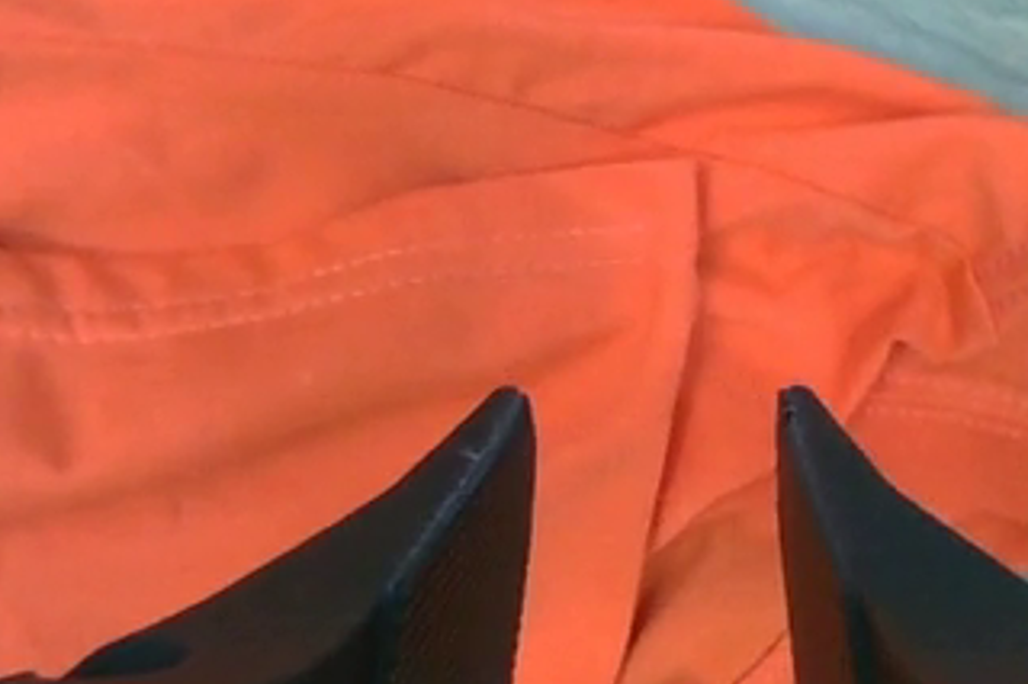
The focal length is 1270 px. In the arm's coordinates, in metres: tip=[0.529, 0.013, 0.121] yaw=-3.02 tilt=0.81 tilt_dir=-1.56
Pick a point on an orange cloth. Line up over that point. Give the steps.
Orange cloth: pixel (152, 130)
Where the gripper would land: (610, 322)
Error right in the image: about -0.083 m
Error up in the image: about 0.037 m
Image right, in the arm's axes = (cos(yaw), sin(yaw)) = (cos(-3.02), sin(-3.02)) = (-0.993, -0.121)
Image up, in the arm's axes = (-sin(yaw), cos(yaw)) = (0.121, -0.993)
Move = error right * image right + error up * image up = -0.083 * (-0.993, -0.121) + 0.037 * (0.121, -0.993) = (0.087, -0.027) m
Target = tip + move = (0.529, 0.013) + (0.087, -0.027) = (0.616, -0.014) m
Distance to move = sqrt(0.087^2 + (-0.027)^2) = 0.091 m
Lined up already (within 0.02 m)? 0.091 >= 0.02, so no
